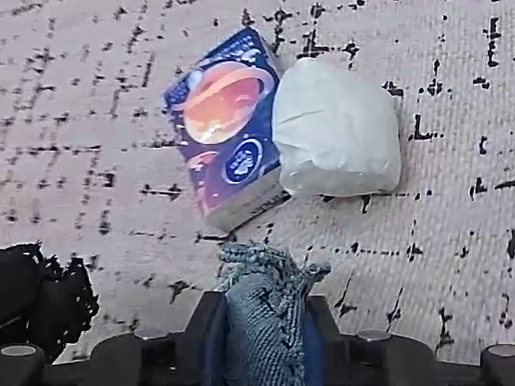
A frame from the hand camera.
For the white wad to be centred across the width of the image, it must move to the left.
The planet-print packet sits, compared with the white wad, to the left in the photo.
